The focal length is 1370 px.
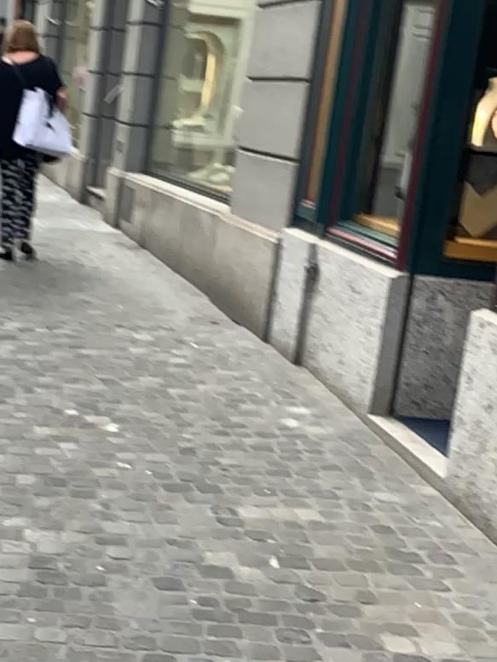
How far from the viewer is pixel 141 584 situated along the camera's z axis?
143 inches

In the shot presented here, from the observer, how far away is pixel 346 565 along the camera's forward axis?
3967mm

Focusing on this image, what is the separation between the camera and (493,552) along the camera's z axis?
4258mm

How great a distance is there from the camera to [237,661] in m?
3.22

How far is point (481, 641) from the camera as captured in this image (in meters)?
3.52
